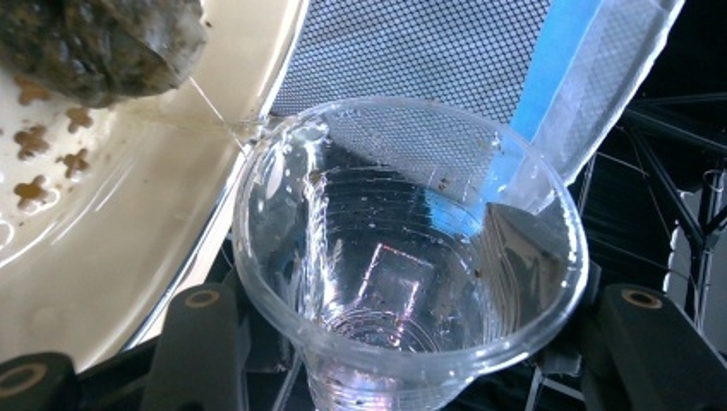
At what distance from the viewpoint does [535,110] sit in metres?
0.190

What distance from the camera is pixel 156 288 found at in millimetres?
95

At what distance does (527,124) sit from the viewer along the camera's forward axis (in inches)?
7.66

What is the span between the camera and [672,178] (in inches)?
121.73

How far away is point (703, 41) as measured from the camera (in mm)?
2247

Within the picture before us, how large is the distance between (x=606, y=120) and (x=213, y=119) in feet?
0.623

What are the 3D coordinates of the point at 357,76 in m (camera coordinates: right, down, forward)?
(-0.003, -0.081, 0.234)

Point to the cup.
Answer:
(403, 249)

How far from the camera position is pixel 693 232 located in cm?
290.9

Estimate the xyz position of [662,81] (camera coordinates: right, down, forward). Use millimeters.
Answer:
(2011, -831, 2480)

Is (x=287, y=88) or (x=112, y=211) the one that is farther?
(x=287, y=88)

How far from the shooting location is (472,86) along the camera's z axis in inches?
8.19

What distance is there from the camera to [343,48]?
8.93 inches

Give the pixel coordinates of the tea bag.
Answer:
(93, 43)

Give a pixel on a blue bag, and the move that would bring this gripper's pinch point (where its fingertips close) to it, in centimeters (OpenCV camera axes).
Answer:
(558,69), offset (8.7, -7.3, 6.9)

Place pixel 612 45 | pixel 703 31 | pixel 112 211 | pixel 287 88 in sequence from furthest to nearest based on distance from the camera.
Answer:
pixel 703 31 > pixel 287 88 > pixel 612 45 > pixel 112 211

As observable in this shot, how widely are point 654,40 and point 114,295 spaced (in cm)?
24.5

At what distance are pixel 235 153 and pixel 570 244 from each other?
0.291 ft

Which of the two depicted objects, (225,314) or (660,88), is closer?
(225,314)

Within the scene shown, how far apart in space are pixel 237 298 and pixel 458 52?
183 mm

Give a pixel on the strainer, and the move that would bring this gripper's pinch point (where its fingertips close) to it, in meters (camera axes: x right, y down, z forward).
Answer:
(129,238), offset (-0.070, 0.002, -0.016)
